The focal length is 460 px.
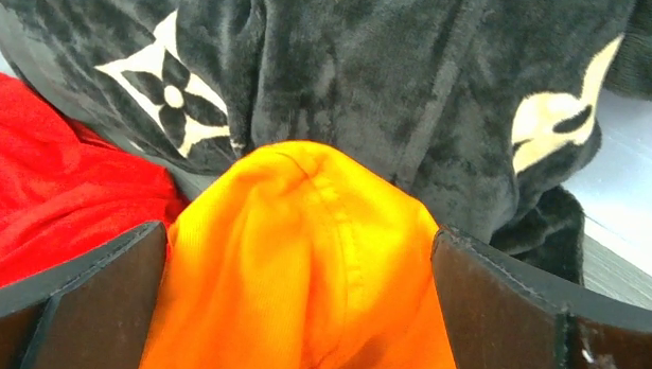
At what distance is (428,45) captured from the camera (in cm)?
23.9

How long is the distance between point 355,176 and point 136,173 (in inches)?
14.57

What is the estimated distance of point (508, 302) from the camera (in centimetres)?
9.6

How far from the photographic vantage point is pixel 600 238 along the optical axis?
439 millimetres

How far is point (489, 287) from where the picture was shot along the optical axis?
10.6 cm

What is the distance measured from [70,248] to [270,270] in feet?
1.05

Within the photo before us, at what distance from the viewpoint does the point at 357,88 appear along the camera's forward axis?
0.889ft

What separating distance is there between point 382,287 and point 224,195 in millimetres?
59

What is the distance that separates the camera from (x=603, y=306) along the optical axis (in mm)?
82

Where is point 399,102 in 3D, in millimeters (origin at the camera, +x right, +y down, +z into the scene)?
(42, -47, 265)

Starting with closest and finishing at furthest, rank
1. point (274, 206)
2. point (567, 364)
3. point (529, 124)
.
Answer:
point (567, 364) → point (274, 206) → point (529, 124)

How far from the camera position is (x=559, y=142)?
0.31m

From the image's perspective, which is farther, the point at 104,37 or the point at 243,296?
the point at 104,37

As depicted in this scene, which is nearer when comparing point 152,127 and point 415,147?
point 415,147

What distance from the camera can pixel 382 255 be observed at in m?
0.15

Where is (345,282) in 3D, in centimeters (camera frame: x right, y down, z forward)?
(0.6, 3.2, 14.9)

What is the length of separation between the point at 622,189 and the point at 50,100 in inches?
21.97

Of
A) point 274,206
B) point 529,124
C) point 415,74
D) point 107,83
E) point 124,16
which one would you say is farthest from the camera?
point 107,83

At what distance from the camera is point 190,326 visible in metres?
0.14

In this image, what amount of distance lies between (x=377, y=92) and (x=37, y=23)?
309mm

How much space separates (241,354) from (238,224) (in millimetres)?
40

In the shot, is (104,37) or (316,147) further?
(104,37)

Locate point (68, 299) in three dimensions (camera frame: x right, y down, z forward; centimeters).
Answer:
(-5.0, 2.2, 8.7)
